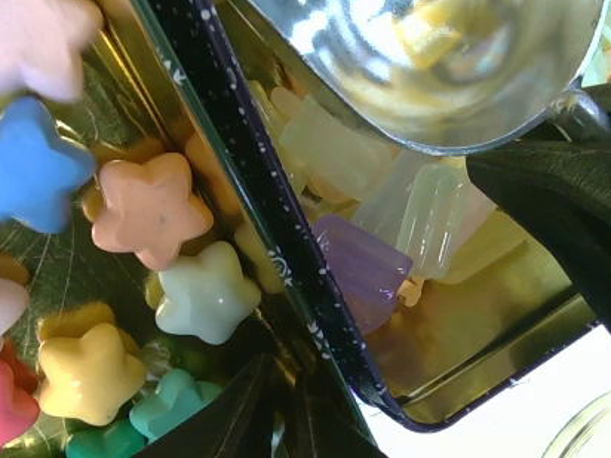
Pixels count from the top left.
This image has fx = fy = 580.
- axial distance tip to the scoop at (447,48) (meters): 0.020
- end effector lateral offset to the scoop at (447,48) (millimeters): 32 to the right
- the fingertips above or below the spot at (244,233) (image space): below
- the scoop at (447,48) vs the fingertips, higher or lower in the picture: higher
